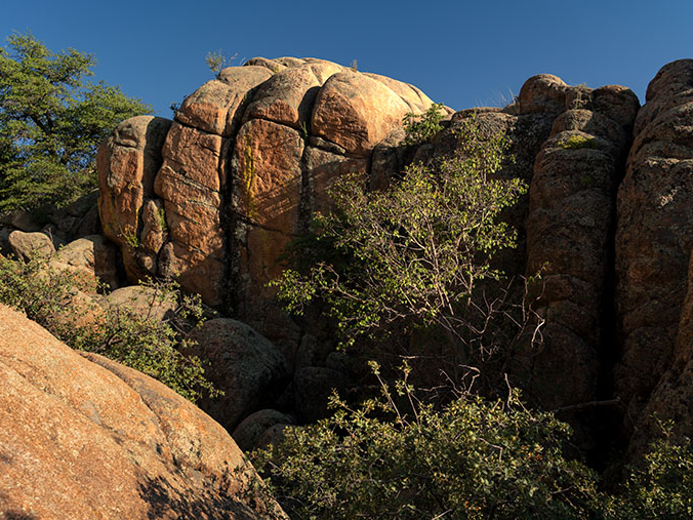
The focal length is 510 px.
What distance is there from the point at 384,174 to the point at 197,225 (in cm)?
841

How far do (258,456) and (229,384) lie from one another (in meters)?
8.16

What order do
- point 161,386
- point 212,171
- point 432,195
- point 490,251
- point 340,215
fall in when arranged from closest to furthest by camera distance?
point 161,386, point 432,195, point 490,251, point 340,215, point 212,171

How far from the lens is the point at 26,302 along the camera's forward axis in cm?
1016

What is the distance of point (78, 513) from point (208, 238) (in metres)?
18.1

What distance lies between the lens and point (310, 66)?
2401cm

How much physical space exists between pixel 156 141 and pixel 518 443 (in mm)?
21830

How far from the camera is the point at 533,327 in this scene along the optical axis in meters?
12.7

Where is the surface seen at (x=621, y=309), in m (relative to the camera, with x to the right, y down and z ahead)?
(6.47, 1.16, 12.25)

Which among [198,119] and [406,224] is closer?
[406,224]

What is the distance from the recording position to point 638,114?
623 inches

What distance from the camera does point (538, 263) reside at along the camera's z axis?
533 inches

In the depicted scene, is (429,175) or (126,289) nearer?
(429,175)

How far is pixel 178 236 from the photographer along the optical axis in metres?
22.2

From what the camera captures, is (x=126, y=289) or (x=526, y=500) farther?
(x=126, y=289)

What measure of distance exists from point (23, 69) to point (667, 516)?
3557cm

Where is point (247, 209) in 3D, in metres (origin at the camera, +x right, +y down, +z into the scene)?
(-4.24, -2.15, 21.66)

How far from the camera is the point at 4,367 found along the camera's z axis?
532cm

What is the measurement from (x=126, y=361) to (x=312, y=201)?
11540 millimetres

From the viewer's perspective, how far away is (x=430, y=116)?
1943cm

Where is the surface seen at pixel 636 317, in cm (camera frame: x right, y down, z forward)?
(658, 130, 1184)

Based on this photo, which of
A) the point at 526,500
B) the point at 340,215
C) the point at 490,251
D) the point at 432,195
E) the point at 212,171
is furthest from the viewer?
the point at 212,171

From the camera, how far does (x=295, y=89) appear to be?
71.9 ft
